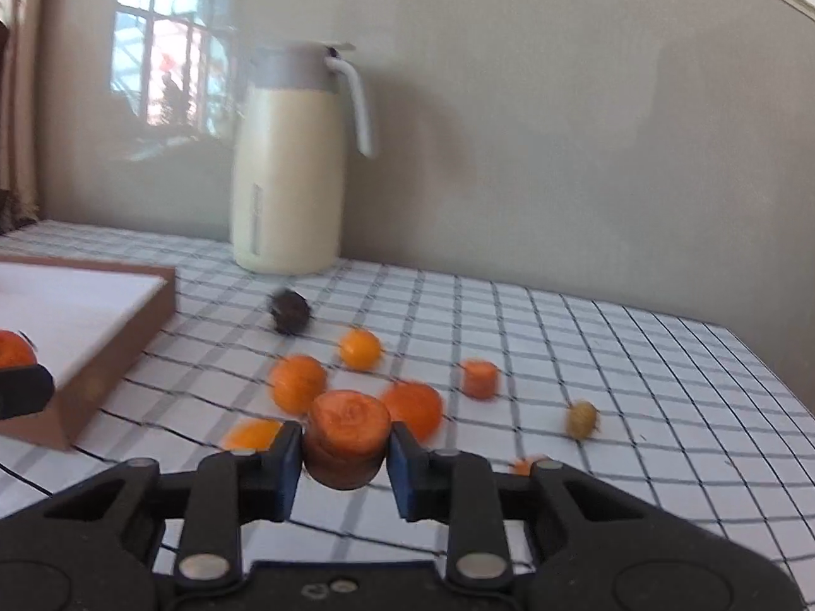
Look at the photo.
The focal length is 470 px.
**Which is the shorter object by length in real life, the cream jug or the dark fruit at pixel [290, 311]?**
The dark fruit.

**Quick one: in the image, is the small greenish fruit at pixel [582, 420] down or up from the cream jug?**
Down.

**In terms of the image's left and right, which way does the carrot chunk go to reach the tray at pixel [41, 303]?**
Left.

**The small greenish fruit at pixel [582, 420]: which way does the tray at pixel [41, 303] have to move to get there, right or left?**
Right.

